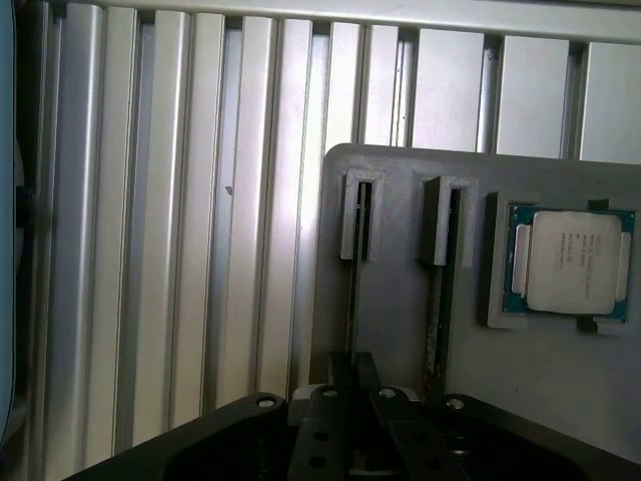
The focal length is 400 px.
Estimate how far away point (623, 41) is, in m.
0.182
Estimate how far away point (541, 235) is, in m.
0.162
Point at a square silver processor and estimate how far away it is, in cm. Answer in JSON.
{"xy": [573, 278], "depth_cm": 16.2}
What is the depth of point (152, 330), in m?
0.183
